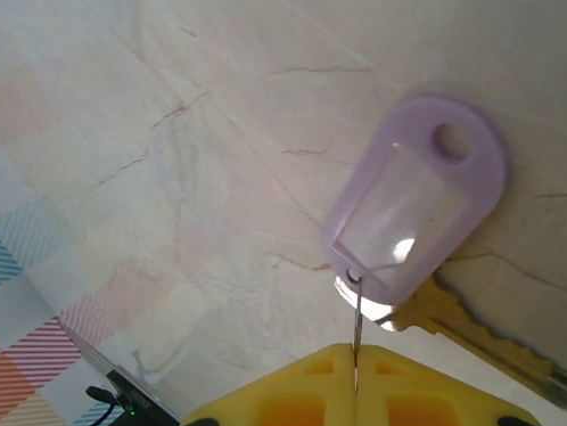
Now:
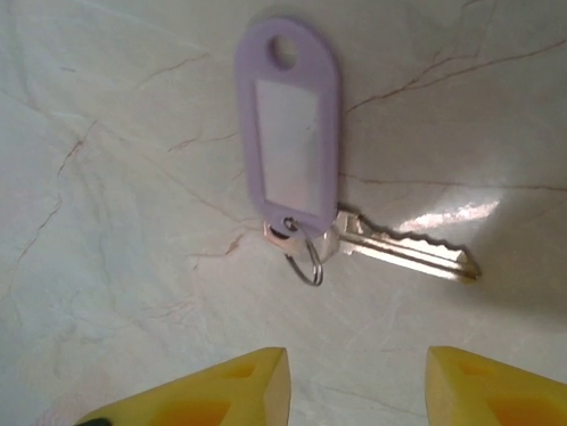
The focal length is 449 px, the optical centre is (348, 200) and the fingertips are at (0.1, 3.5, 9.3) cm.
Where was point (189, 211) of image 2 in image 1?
[286, 216]
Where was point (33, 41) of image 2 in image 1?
out of view
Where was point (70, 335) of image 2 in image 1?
[128, 264]
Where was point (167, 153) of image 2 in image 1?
[280, 154]
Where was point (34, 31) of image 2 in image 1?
out of view
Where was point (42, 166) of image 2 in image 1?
[136, 116]
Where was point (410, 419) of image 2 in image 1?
out of view
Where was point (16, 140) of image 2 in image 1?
[115, 82]
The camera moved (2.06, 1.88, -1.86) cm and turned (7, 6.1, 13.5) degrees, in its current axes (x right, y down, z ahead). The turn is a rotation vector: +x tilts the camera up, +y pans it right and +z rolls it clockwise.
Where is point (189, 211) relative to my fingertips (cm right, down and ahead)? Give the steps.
In image 1: (286, 216)
Lens distortion: small
With the camera's turn undone = (286, 216) rotated by (-7, -6.1, -13.5) degrees = (248, 292)
Shift in y = 292 - 211 = 81 px
Pixels from centre = 292 - 200 = 92 px
Depth = (focal length × move down - pixels from centre × move ahead) / shift = (449 × 1.88 - 92 × (-1.86)) / 81 = (844.12 - (-171.12)) / 81 = 1015.24 / 81 = 12.5 cm
Right of the camera = (x - centre x) × depth / focal length = (189 - 348) × 12.5 / 449 = -4.4 cm
Down from the camera = (y - centre y) × depth / focal length = (211 - 200) × 12.5 / 449 = 0.3 cm
From the fingertips = (right, down, depth) - fingertips = (-4.4, 0.3, 12.5) - (0.1, 3.5, 9.3) = (-4.5, -3.2, 3.2) cm
Between the fingers? no
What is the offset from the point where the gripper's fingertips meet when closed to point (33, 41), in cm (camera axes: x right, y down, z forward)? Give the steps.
In image 1: out of view, so can't triangulate
Estimated depth ≈ 11.2 cm
Right of the camera = (x - centre x) × depth / focal length = (33 - 348) × 11.2 / 449 = -7.9 cm
Down from the camera = (y - centre y) × depth / focal length = (41 - 200) × 11.2 / 449 = -4.0 cm
From the fingertips = (right, down, depth) - fingertips = (-7.9, -4.0, 11.2) - (0.1, 3.5, 9.3) = (-8.0, -7.5, 1.9) cm
Between the fingers? no
